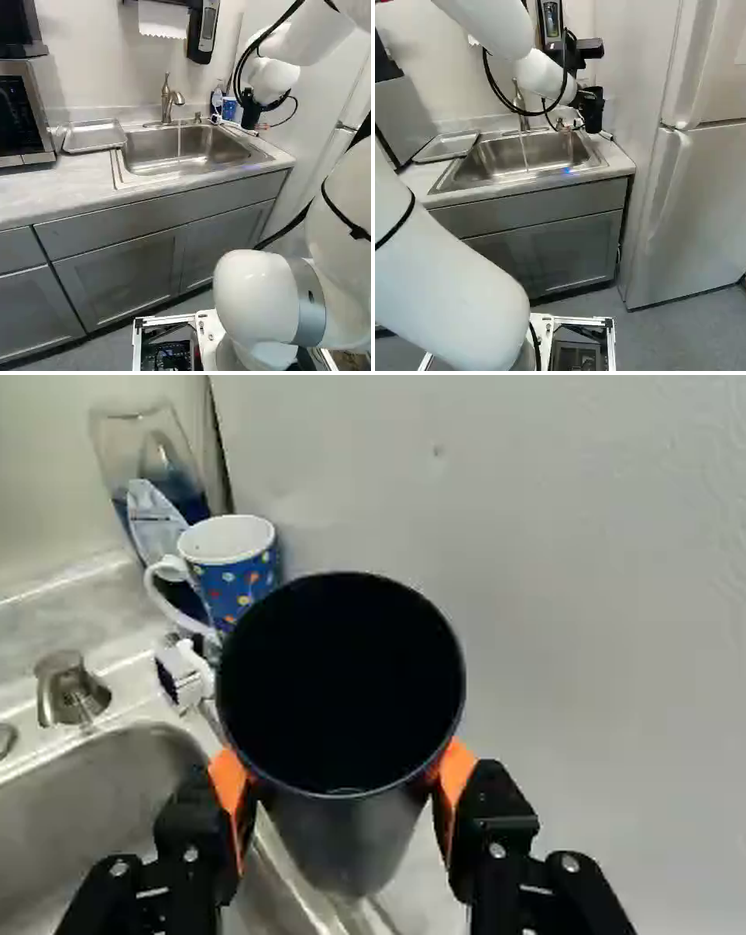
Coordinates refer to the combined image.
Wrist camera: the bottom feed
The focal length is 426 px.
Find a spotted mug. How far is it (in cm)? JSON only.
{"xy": [228, 571], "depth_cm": 36.7}
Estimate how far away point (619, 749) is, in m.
0.199
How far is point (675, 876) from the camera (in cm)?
20.2
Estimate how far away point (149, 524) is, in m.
0.409
